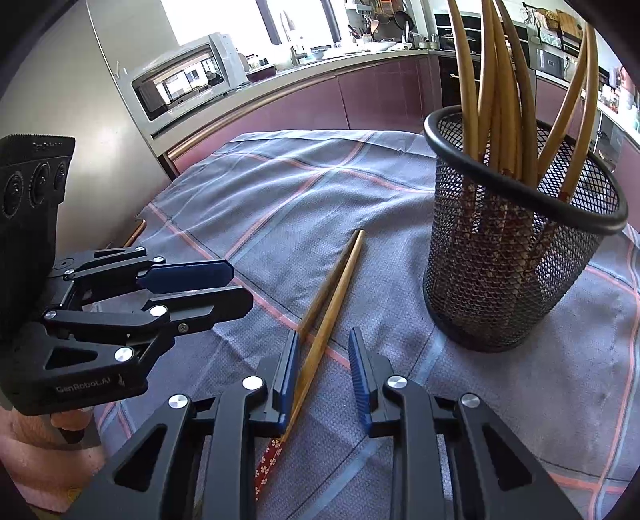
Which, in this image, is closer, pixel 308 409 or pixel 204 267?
pixel 308 409

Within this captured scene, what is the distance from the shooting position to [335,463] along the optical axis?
0.307ft

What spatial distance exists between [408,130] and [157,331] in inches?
72.17

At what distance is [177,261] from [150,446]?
203mm

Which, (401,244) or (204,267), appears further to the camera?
(401,244)

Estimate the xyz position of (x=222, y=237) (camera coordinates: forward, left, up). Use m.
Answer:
(0.218, 0.094, 0.038)

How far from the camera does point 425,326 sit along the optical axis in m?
0.123

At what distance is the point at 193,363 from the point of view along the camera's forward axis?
0.476 ft

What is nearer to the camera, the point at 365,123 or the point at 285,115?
the point at 285,115

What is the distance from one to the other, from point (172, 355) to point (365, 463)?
149mm

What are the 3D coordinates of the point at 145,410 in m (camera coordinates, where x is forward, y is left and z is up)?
(0.127, 0.131, -0.099)

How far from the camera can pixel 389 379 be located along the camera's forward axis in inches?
3.14

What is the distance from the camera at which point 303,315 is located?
14.9 cm

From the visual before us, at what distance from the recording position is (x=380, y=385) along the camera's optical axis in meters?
0.081

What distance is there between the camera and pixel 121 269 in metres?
0.106

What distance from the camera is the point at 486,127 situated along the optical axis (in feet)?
0.252

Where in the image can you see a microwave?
[188,76]

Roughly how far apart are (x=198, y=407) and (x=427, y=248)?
0.510ft
